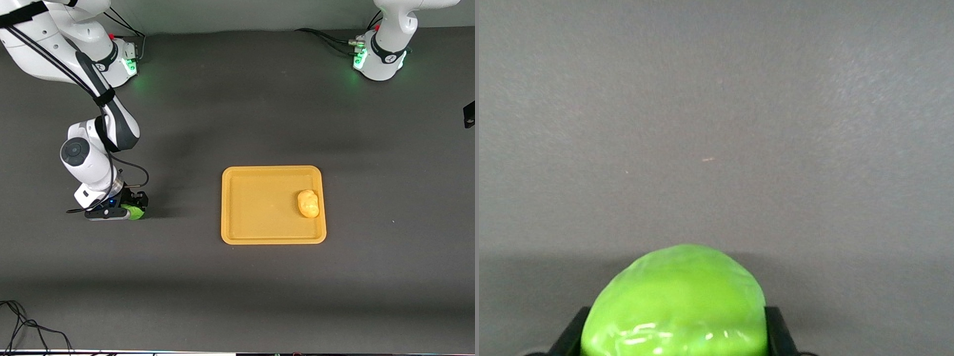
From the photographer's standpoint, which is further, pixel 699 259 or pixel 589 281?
pixel 589 281

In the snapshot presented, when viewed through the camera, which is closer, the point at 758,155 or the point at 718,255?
the point at 718,255

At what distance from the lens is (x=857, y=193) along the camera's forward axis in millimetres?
198

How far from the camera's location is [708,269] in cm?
14.3

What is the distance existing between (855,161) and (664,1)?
13.3 centimetres

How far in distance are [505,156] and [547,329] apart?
0.321 ft

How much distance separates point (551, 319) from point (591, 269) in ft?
0.12

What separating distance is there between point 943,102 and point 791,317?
13.9 cm

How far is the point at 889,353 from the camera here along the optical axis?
0.641 ft

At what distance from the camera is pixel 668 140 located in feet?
0.65

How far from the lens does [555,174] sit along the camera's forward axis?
196 millimetres

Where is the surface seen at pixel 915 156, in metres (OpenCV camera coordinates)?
(0.104, -0.011, 0.199)

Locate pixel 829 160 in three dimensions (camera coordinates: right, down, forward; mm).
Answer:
(60, -9, 199)

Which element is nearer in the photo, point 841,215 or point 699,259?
point 699,259

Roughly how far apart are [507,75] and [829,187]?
0.18 meters

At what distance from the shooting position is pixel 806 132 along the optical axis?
199mm

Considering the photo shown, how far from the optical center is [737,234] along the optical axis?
197 mm

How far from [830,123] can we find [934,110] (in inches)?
2.15

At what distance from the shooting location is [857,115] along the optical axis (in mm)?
200

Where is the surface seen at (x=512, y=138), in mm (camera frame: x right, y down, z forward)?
(-112, -22, 197)

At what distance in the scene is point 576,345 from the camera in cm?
12.3
